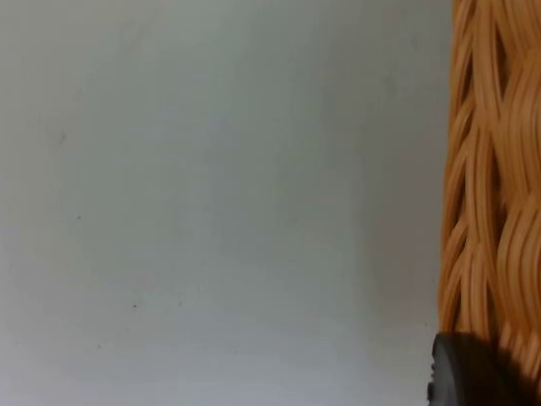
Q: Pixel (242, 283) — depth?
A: 25.7 centimeters
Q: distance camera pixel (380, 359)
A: 28.7 centimeters
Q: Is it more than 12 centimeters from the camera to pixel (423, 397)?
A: yes
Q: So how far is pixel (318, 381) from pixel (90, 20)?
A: 17.9 centimeters
